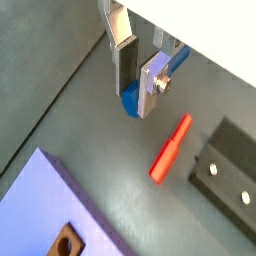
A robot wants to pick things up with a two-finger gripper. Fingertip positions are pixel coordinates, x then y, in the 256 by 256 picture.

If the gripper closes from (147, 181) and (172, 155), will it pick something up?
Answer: No

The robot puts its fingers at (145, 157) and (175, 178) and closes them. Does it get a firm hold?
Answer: Yes

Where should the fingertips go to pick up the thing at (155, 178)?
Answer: [[160, 138], [183, 159]]

